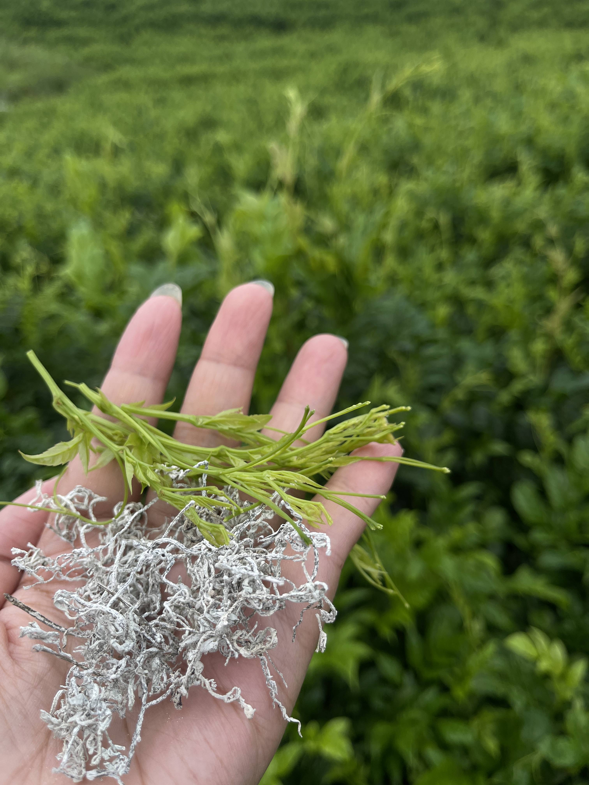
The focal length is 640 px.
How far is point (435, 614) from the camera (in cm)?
21.8
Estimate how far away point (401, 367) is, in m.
0.256
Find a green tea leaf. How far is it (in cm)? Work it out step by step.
Pixel: (57, 453)
Edges: (29, 462), (83, 440)
Size in the image = sqrt((83 - 29)**2 + (462 - 440)**2) = 58 px
Actual size ~ 1.6 cm
Distance from the camera = focal length * actual size / size in the image = 640 * 1.6 / 58 = 17.7 cm
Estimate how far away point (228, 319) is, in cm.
22.1
